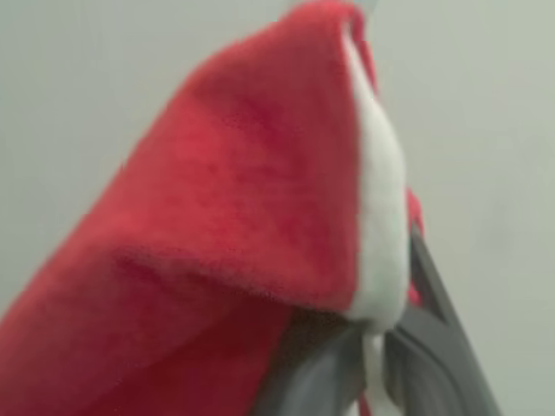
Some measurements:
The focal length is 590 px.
[request] Roughly how far is the spot at pixel <36, 129> from the spot at pixel <507, 296> in the actual scene?
[1] 317 mm
[2] 1082 mm
[3] 585 mm
[reply] 3
[request] Depth to the spot at pixel <507, 296>, please.
[1] 426 mm
[2] 750 mm
[reply] 2
[request] Please give distance of the spot at pixel <188, 3> from the spot at pixel <496, 100>.
[1] 361 mm
[2] 174 mm
[3] 745 mm
[reply] 1
[request] Identify the one closer to the camera: the spot at pixel <5, 83> or the spot at pixel <496, 100>.
[1] the spot at pixel <496, 100>
[2] the spot at pixel <5, 83>
[reply] 2
